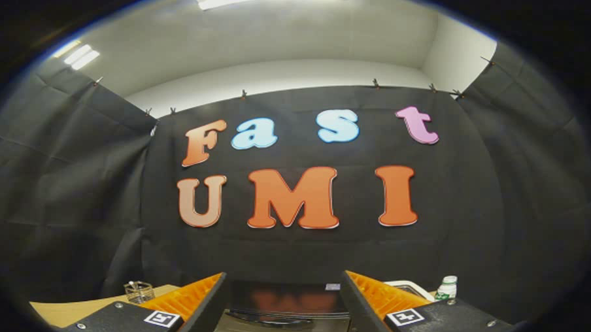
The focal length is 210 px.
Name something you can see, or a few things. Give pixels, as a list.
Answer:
- small clear glass container (139, 291)
- dark toaster oven (284, 330)
- white cap (451, 280)

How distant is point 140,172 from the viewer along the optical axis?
93.5cm

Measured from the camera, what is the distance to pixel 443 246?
2.145 feet

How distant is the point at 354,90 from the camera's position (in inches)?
38.89

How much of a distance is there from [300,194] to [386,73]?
190.8 cm

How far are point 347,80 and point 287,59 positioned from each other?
0.729 meters

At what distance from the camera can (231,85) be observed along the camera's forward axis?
1.940m

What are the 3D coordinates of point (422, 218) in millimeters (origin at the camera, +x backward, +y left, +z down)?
(-714, -506, 214)

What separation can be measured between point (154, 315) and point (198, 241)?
0.902 meters

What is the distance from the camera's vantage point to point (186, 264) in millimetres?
791

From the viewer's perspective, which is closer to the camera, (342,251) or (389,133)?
(342,251)

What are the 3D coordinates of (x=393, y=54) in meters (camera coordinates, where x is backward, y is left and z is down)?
(-1.905, -1.078, -1.494)

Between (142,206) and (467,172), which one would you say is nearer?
(467,172)

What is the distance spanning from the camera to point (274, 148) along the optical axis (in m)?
0.914

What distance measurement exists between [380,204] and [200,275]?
0.848m

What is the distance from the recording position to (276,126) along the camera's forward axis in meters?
0.958

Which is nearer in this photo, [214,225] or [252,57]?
[214,225]

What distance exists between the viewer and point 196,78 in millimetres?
2072
